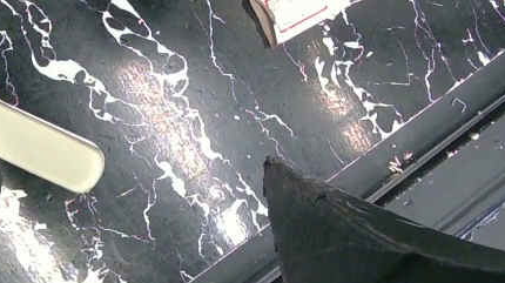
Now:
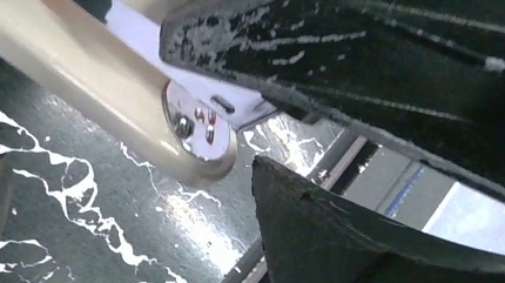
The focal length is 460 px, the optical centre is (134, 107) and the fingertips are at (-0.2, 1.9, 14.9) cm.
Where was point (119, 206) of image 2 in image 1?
[203, 102]
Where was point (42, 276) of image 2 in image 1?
[137, 137]
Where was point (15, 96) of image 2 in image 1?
out of view
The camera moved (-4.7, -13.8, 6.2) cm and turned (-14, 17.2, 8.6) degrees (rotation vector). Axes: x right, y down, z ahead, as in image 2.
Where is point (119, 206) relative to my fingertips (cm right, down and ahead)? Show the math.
Same point in image 1: (203, 102)
Lens distortion: small
With the camera's turn undone = (203, 102) rotated by (14, -17.2, -8.6) degrees = (53, -14)
Disparity in y = -14 − 206 = -220 px
Pixels from centre = -14 − 107 = -121 px
Depth = (focal length × move down − pixels from centre × move ahead) ÷ disparity = (460 × (-13.8) − (-121) × 6.2) ÷ (-220) = (-6348 − (-750.2)) ÷ (-220) = -5597.8 ÷ (-220) = 25.4 cm
Right of the camera = (x − centre x) × depth ÷ focal length = (119 − 134) × 25.4 ÷ 460 = -0.8 cm
Down from the camera = (y − centre y) × depth ÷ focal length = (206 − 107) × 25.4 ÷ 460 = 5.5 cm
Offset = (right, down, depth) − fingertips = (-0.8, 5.5, 25.4) − (-0.2, 1.9, 14.9) = (-0.6, 3.6, 10.5) cm
Between the fingers? no
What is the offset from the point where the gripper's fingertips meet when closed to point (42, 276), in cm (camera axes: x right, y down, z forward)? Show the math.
Same point in image 1: (137, 137)
Lens distortion: small
With the camera's turn undone = (137, 137) rotated by (14, -17.2, -8.6) degrees = (-10, 32)
Disparity in y = 32 − 276 = -244 px
Pixels from centre = 32 − 107 = -75 px
Depth = (focal length × move down − pixels from centre × move ahead) ÷ disparity = (460 × (-13.8) − (-75) × 6.2) ÷ (-244) = (-6348 − (-465)) ÷ (-244) = -5883 ÷ (-244) = 24.1 cm
Right of the camera = (x − centre x) × depth ÷ focal length = (42 − 134) × 24.1 ÷ 460 = -4.8 cm
Down from the camera = (y − centre y) × depth ÷ focal length = (276 − 107) × 24.1 ÷ 460 = 8.9 cm
Offset = (right, down, depth) − fingertips = (-4.8, 8.9, 24.1) − (-0.2, 1.9, 14.9) = (-4.6, 7.0, 9.2) cm
Between the fingers? no
